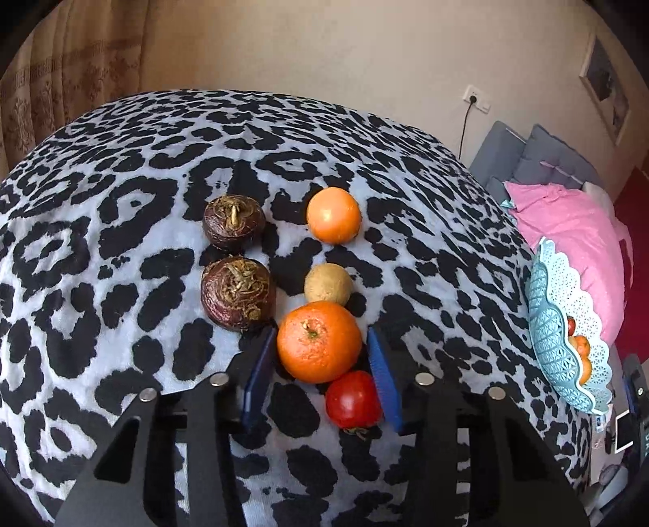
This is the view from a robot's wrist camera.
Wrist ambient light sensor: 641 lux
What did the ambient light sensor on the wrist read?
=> The wrist ambient light sensor read 641 lux.
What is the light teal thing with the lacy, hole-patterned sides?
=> It is a basket with some fruit in it.
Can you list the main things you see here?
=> Fruit, a tomato, a patterned cloth, a basket, a sofa, a curtain
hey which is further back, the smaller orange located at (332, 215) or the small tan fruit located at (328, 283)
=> the smaller orange
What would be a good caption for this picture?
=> Gripper reaching over a fruit-topped table
